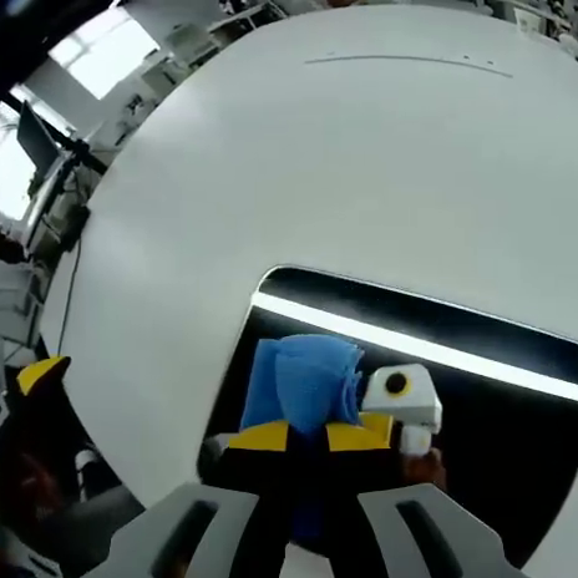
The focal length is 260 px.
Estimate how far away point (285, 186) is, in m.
0.193
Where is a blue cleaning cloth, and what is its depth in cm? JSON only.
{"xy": [305, 376], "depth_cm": 10.8}
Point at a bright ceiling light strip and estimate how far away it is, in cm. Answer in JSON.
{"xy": [346, 326], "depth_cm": 13.7}
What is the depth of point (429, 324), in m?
0.121
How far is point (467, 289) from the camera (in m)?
0.123
